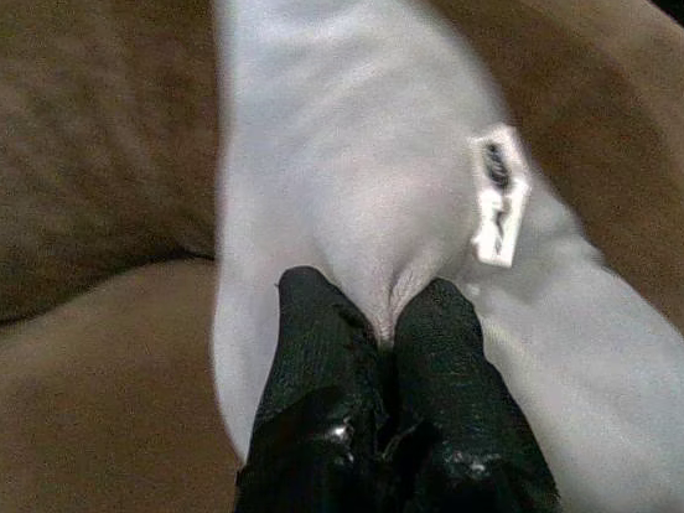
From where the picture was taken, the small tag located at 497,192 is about 13 centimetres away.
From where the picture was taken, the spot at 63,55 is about 48 centimetres away.
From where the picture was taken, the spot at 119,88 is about 50 centimetres away.
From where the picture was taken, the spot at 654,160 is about 32 centimetres away.
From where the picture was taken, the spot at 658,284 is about 30 centimetres away.
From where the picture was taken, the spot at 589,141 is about 34 centimetres away.
